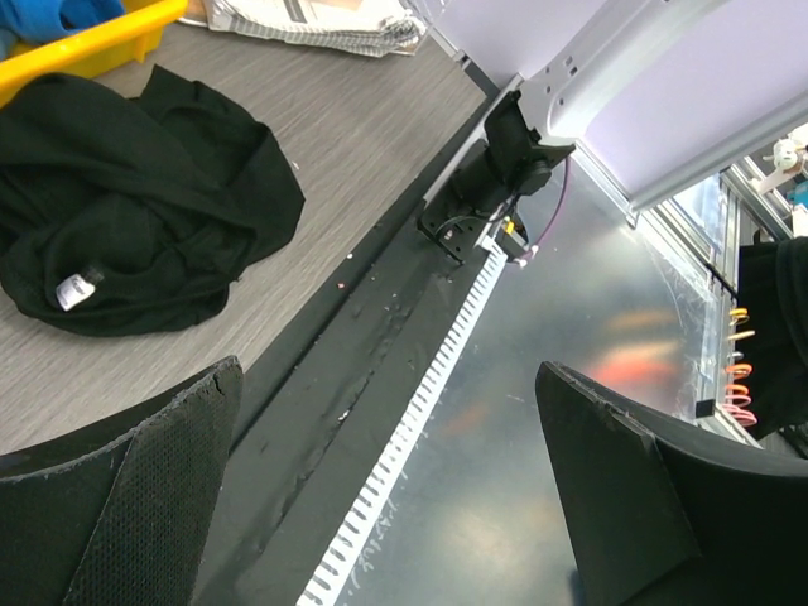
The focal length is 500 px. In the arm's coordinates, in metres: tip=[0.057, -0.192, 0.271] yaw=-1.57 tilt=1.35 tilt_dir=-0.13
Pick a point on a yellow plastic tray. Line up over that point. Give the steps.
Yellow plastic tray: at (124, 38)
Going straight down, the gripper lands at: (207, 466)
Offset right in the picture ≈ -0.122 m
Offset up in the picture ≈ 0.300 m
Picture right, in the arm's axes = (cos(yaw), sin(yaw)) = (cos(-1.57), sin(-1.57)) = (0.001, -1.000)
Picture up, in the arm's axes = (-sin(yaw), cos(yaw)) = (1.000, 0.001)
Move = offset right × picture right + offset up × picture up = -0.122 × (0.001, -1.000) + 0.300 × (1.000, 0.001) = (0.300, 0.122) m
Target = tip + move = (0.057, -0.192) + (0.300, 0.122) = (0.357, -0.070) m
Length of the move = √(0.300² + 0.122²) = 0.324 m
Already lined up (within 0.02 m)? 0.324 ≥ 0.02, so no
